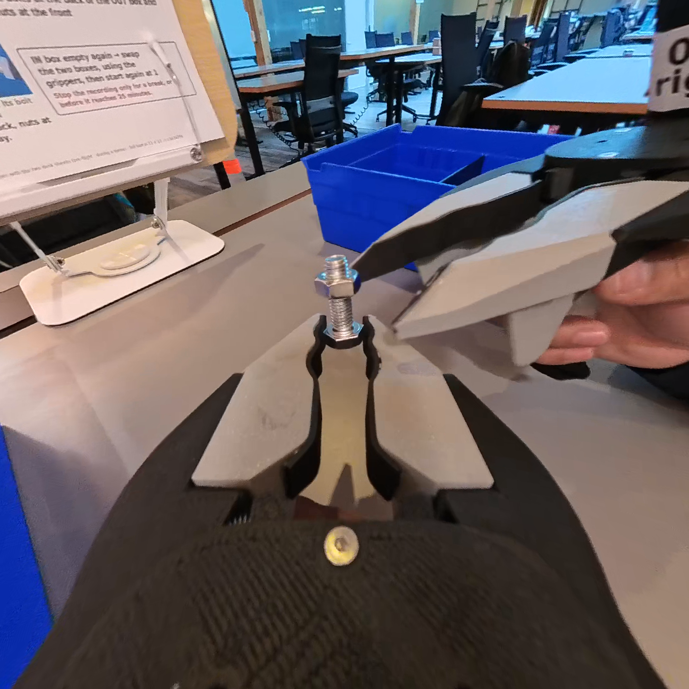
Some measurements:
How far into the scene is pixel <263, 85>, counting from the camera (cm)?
219.4
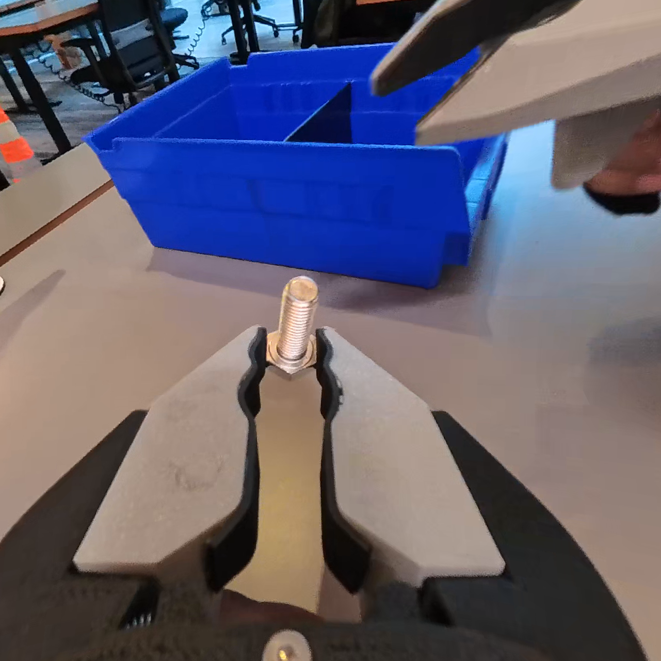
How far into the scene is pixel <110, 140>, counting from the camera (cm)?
34.2
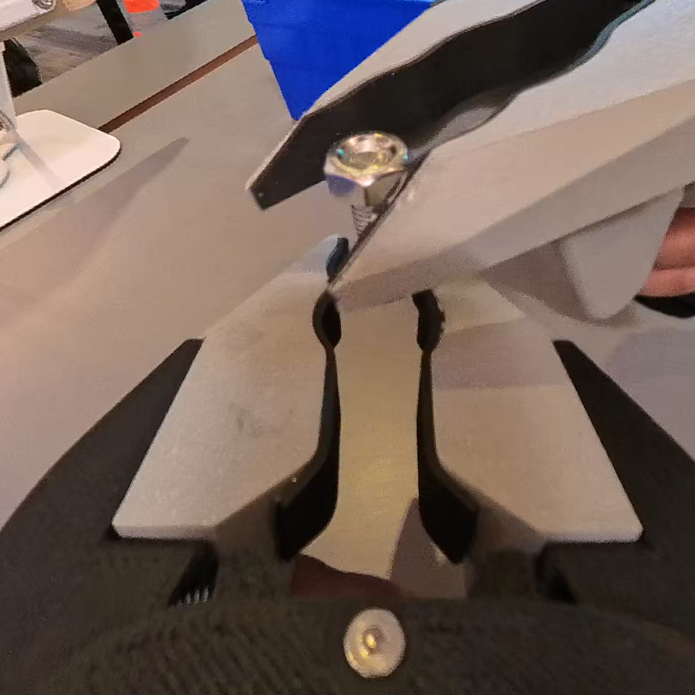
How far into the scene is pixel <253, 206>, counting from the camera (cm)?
33.3
